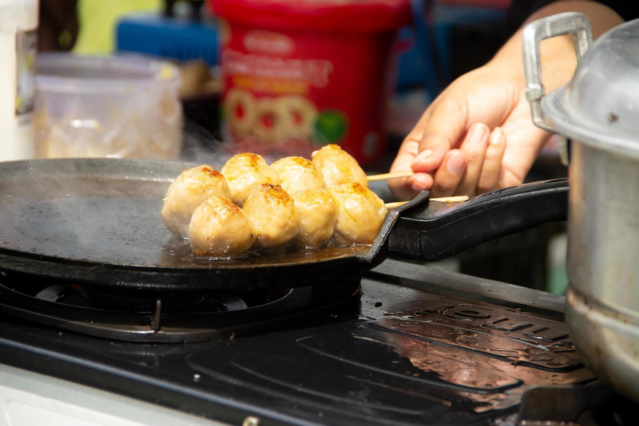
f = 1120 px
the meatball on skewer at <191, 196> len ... 42 millimeters
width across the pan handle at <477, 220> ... 25 millimeters
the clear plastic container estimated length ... 122 millimeters
